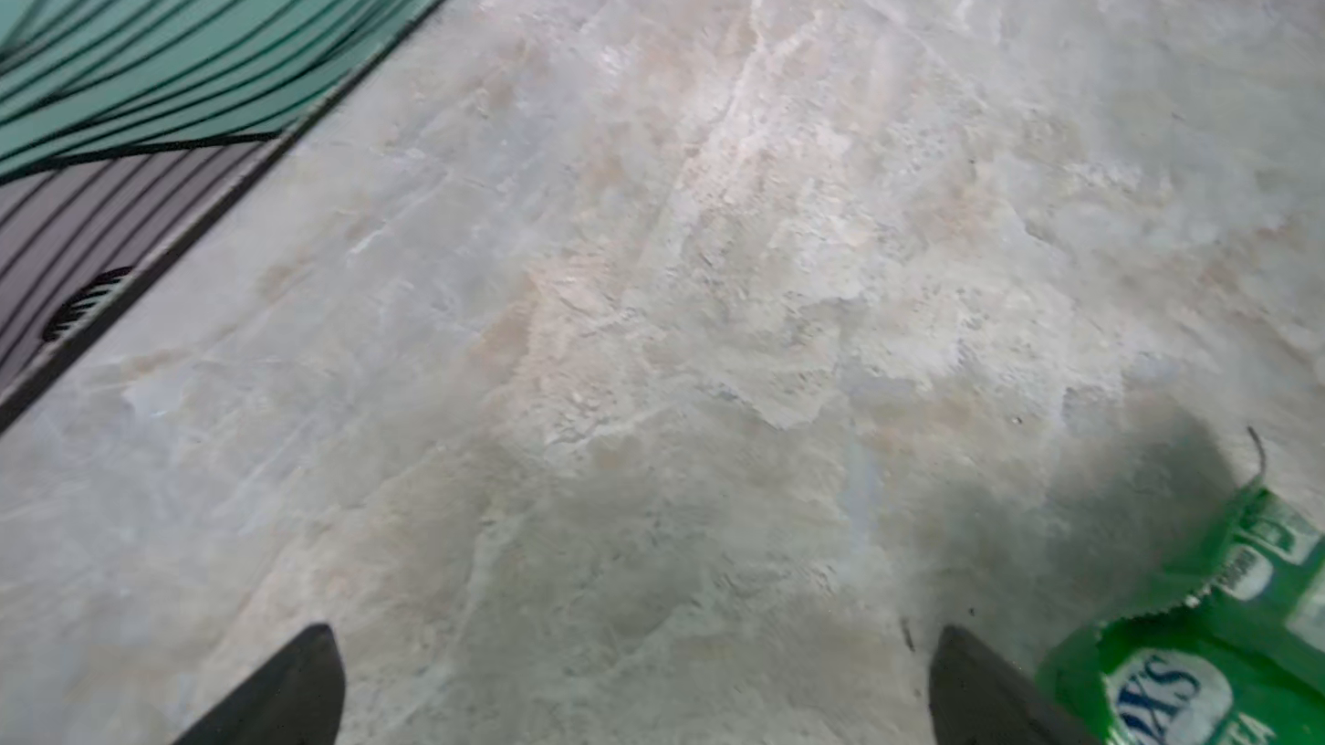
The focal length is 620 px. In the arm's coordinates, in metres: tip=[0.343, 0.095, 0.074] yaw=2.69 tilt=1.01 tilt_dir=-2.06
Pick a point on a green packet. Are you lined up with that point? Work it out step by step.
Green packet: at (1299, 710)
Spot straight below the gripper: (608, 676)
Gap right in the picture ~ 0.135 m
Gap up in the picture ~ -0.008 m
Picture right, in the arm's axes = (cos(yaw), sin(yaw)) = (cos(2.69), sin(2.69)) = (-0.900, 0.436)
Picture up, in the arm's axes = (-sin(yaw), cos(yaw)) = (-0.436, -0.900)
Move = gap right * picture right + gap up * picture up = 0.135 * (-0.900, 0.436) + (-0.008) * (-0.436, -0.900) = (-0.118, 0.066) m
Target = tip + move = (0.343, 0.095) + (-0.118, 0.066) = (0.225, 0.161) m
Distance to move = sqrt((-0.118)**2 + 0.066**2) = 0.135 m
Lined up (within 0.02 m)? 0.135 >= 0.02, so no
